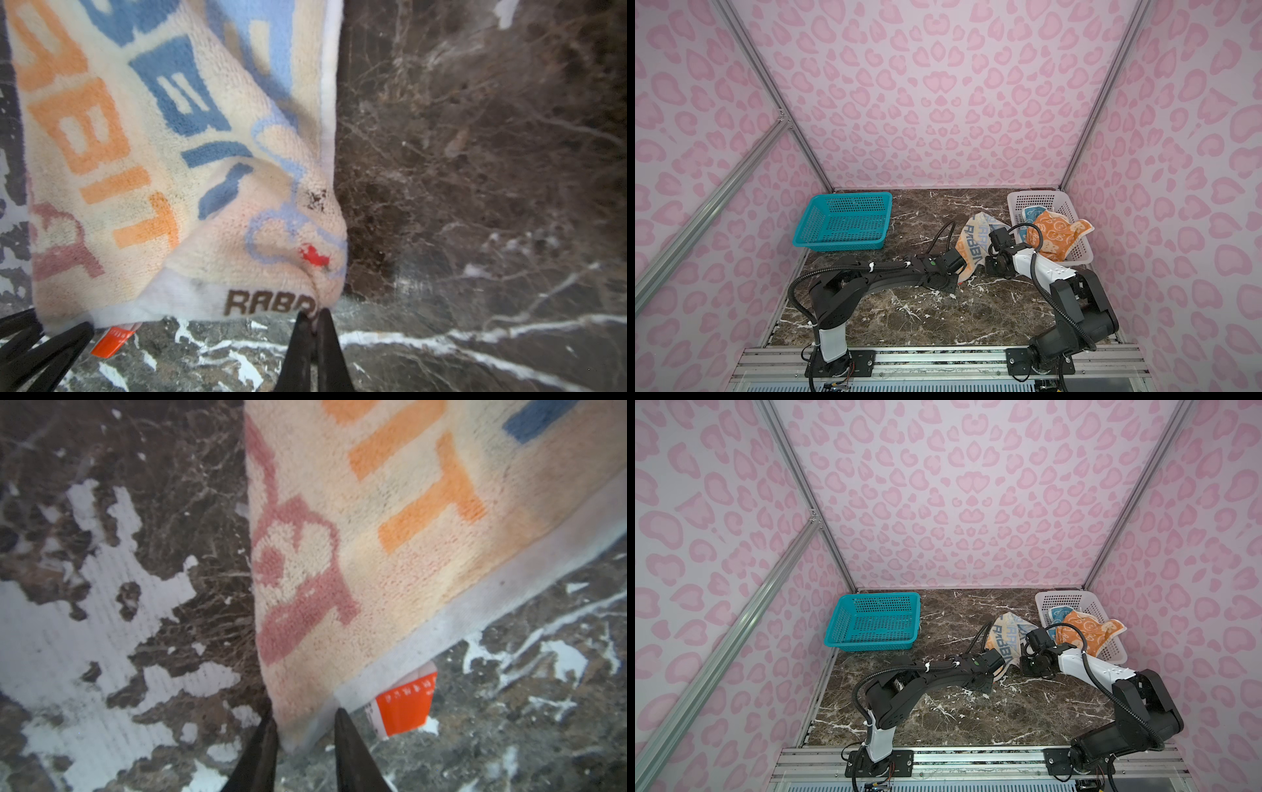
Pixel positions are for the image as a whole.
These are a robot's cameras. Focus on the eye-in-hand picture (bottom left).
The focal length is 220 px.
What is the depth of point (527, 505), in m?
0.09
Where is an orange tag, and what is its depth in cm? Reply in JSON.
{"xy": [404, 705], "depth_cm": 9.3}
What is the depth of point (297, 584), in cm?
8.6
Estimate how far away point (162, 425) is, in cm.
7.9
